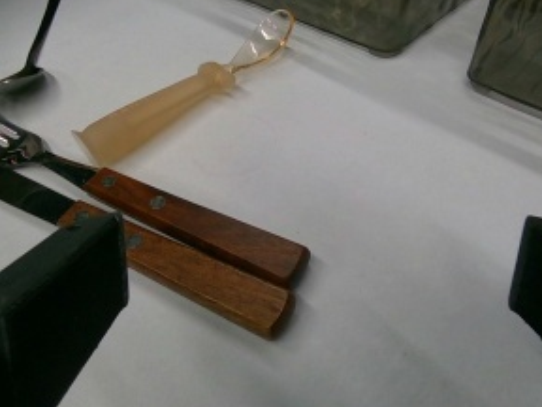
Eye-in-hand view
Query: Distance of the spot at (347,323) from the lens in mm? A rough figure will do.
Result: about 128 mm
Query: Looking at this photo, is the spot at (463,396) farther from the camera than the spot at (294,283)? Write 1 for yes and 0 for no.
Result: 0
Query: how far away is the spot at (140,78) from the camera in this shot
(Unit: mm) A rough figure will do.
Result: about 227 mm
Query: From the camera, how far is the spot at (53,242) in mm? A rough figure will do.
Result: about 73 mm
